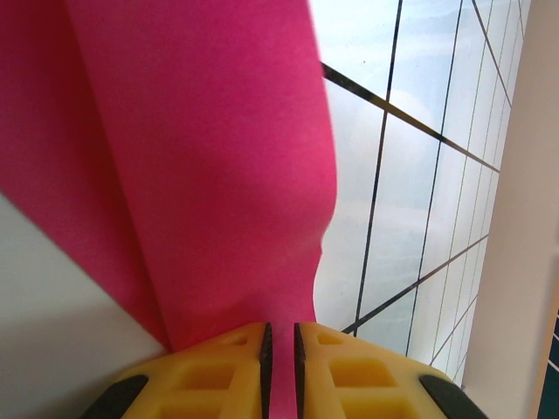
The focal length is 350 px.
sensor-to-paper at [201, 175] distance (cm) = 7
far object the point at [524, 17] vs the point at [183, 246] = point at [524, 17]
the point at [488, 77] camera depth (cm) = 34
